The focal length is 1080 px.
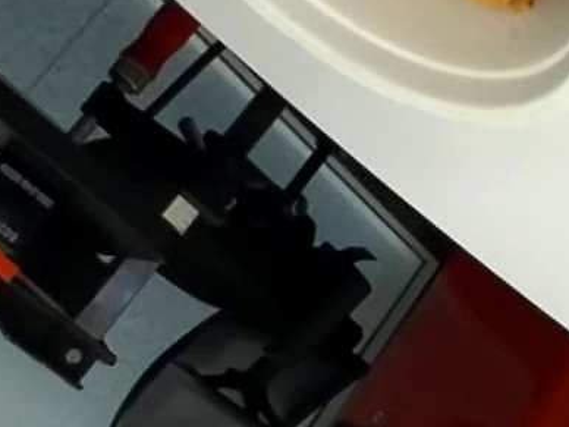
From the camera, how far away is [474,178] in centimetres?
47.7

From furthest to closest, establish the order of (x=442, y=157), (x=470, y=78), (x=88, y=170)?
(x=88, y=170) > (x=442, y=157) > (x=470, y=78)

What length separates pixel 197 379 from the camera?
191.1cm

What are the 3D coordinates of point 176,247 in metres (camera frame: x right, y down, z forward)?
(-0.054, 0.018, 0.572)

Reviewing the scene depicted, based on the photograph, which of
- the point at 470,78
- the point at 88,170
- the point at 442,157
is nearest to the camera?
the point at 470,78

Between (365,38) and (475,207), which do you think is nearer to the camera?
(365,38)

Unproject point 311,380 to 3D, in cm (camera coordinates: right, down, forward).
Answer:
(4.9, 29.9, 192.6)

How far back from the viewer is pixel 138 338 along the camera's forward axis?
104.11 inches

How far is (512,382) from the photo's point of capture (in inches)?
81.25

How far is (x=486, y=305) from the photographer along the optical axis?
230.2 centimetres

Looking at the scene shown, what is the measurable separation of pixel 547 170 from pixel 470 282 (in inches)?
78.83

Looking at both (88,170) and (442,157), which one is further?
(88,170)

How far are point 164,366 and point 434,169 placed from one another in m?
1.60

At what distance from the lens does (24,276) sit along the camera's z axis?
0.59 metres

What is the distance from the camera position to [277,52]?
508mm

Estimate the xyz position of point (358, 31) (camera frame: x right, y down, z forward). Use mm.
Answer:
(23, -54, 327)

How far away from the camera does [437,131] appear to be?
46.5 cm

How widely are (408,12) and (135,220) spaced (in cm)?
26.4

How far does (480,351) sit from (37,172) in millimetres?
1752

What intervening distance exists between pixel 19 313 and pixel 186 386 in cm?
145.7

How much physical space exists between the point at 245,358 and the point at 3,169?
1320 mm

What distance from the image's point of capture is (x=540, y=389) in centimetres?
199.3

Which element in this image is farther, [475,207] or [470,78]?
[475,207]
